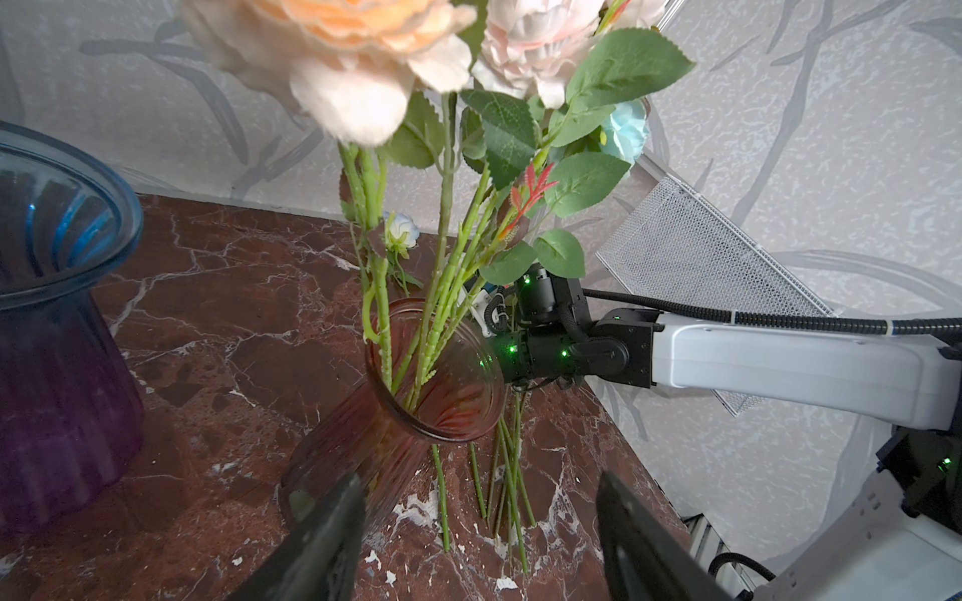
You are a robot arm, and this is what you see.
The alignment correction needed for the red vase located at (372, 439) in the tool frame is 7.1 cm left and 9.1 cm down.
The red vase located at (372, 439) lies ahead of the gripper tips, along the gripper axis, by 9.8 cm.
